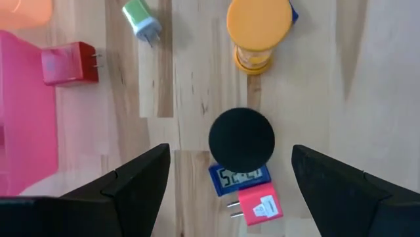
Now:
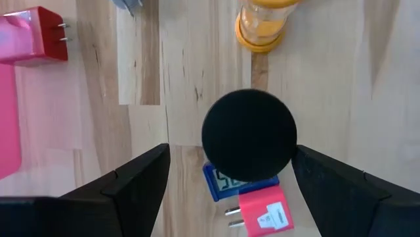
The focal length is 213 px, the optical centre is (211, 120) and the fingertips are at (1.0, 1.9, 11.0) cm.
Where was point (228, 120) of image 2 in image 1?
[226, 130]
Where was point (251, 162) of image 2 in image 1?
[242, 159]
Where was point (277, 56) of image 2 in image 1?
[268, 77]
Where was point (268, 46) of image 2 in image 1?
[260, 70]
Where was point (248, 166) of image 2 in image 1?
[240, 162]
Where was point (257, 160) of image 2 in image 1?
[246, 157]
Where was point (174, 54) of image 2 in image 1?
[185, 76]
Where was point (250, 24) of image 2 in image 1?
[244, 55]
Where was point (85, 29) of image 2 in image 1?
[113, 57]
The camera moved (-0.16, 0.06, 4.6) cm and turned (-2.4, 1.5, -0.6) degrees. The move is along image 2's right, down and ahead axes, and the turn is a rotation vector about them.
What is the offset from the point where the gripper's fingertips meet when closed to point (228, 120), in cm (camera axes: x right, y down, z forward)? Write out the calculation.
In image 1: (226, 130)
Lens distortion: small
With the camera's turn undone = (226, 130) rotated by (2.4, -1.5, 0.6) degrees = (220, 121)
Shift in x = 220 - 228 = -8 px, too small to triangulate
Depth by eye ≈ 10.2 cm
Right of the camera = (x - centre x) · depth / focal length = (228 - 211) · 10.2 / 213 = 0.8 cm
Down from the camera = (y - centre y) · depth / focal length = (120 - 120) · 10.2 / 213 = 0.0 cm
From the fingertips = (right, down, depth) - fingertips = (0.8, 0.0, 10.2) - (1.0, 1.9, 11.0) = (-0.2, -1.9, -0.8) cm
Between the fingers? no
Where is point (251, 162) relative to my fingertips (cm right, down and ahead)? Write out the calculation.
In image 1: (242, 159)
Lens distortion: small
With the camera's turn undone = (242, 159) rotated by (2.4, -1.5, 0.6) degrees = (236, 150)
Shift in x = 236 - 251 = -15 px
Pixels from centre = 236 - 211 = 25 px
Depth = (focal length · move right - pixels from centre · move ahead) / shift = (213 · (-0.16) - 25 · 4.6) / (-15) = (-34.08 - 115) / (-15) = -149.08 / (-15) = 9.9 cm
Right of the camera = (x - centre x) · depth / focal length = (251 - 211) · 9.9 / 213 = 1.9 cm
Down from the camera = (y - centre y) · depth / focal length = (162 - 120) · 9.9 / 213 = 2.0 cm
From the fingertips = (right, down, depth) - fingertips = (1.9, 2.0, 9.9) - (1.0, 1.9, 11.0) = (0.9, 0.1, -1.1) cm
Between the fingers? yes
